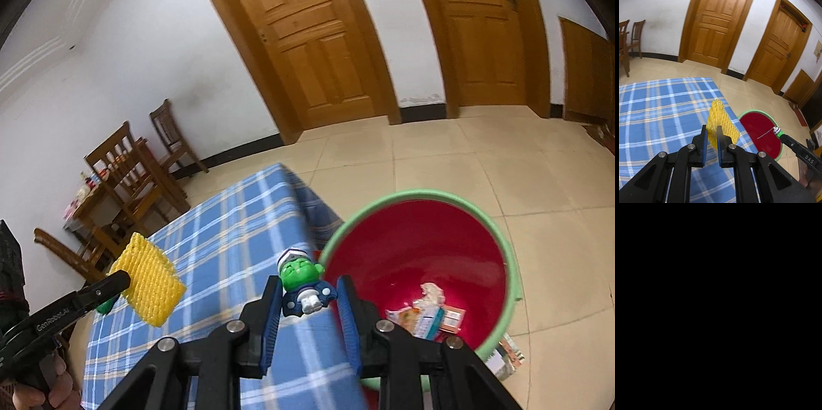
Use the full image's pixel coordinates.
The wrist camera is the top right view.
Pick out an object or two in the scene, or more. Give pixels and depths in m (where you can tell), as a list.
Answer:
- red bin (759,128): 0.456 m
- blue checked tablecloth (652,101): 0.247 m
- yellow foam net (722,123)

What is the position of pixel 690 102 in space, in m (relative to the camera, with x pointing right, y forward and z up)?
(-0.095, 0.297, -0.004)

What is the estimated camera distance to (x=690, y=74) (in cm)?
145.0

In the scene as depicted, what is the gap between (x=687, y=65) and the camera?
1669 mm

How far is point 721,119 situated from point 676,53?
1.913 meters

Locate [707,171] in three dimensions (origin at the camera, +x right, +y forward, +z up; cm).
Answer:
(-2.5, 16.8, -15.4)

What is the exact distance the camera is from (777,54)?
1613 mm

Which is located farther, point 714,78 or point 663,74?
point 714,78

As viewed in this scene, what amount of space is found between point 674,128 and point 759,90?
187.4cm

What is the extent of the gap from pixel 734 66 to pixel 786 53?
1.284 meters

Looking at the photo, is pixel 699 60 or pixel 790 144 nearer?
pixel 790 144

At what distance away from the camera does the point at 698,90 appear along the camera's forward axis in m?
0.353

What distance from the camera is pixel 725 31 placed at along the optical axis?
56.31 inches

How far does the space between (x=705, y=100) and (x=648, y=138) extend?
22.0cm

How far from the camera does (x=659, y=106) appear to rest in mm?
245

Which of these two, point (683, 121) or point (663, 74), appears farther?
point (663, 74)

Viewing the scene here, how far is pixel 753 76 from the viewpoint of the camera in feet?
6.648

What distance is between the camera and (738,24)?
1180mm
